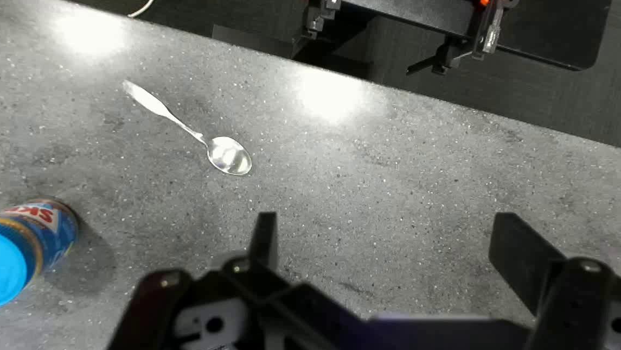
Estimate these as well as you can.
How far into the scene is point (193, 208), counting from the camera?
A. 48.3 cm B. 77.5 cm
A

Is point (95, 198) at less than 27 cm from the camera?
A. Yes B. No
B

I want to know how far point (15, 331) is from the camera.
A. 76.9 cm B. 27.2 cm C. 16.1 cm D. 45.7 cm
D

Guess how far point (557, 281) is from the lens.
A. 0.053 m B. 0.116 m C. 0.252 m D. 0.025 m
B

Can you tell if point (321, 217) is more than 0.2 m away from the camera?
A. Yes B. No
A

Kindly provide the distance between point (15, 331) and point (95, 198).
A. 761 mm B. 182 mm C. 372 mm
B

